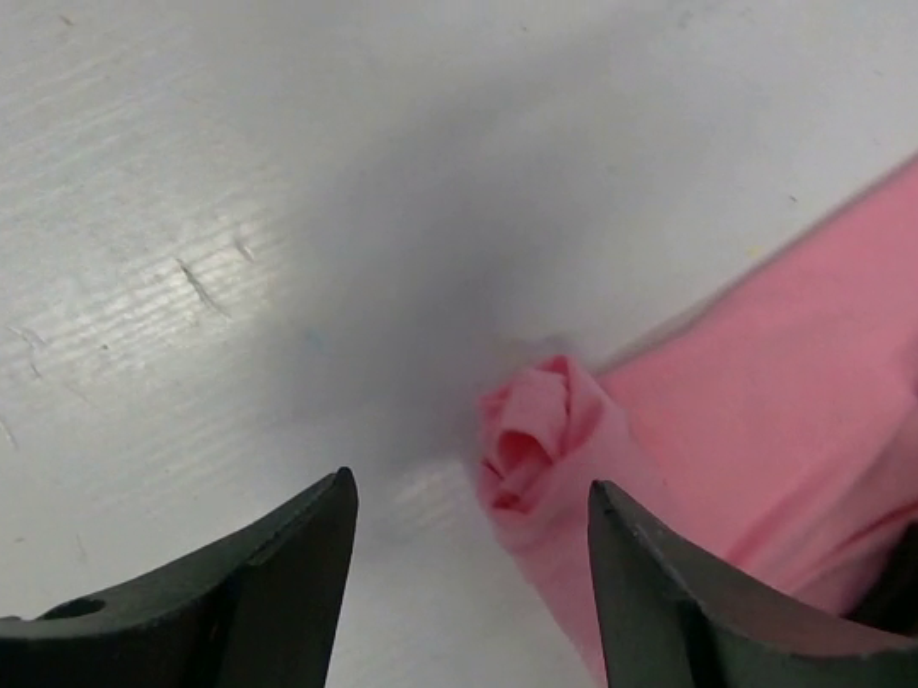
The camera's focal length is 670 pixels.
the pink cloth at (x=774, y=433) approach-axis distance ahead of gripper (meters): 0.06
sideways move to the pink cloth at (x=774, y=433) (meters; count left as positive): -0.10
